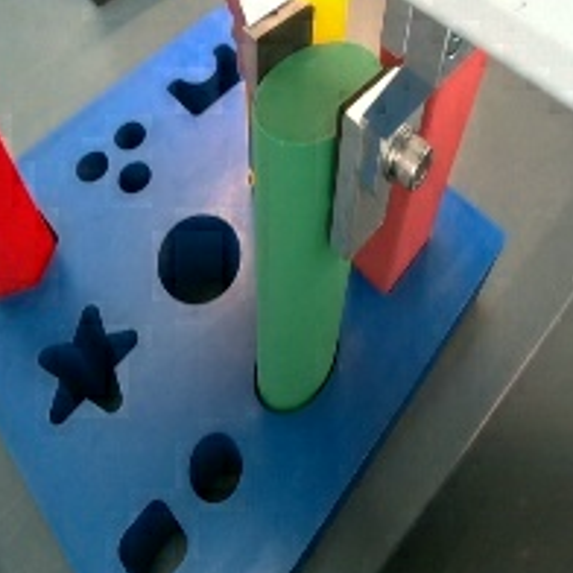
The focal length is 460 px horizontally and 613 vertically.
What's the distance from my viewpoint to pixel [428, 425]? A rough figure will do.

I'd estimate 25 centimeters.

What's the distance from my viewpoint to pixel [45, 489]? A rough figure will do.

I'd estimate 19 centimeters.

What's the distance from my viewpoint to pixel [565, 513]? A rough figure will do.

I'd estimate 15 centimeters.

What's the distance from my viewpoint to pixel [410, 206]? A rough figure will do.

I'd estimate 19 centimeters.

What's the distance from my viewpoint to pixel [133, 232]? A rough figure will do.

I'd estimate 24 centimeters.

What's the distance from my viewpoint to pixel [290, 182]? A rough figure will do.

I'd estimate 13 centimeters.

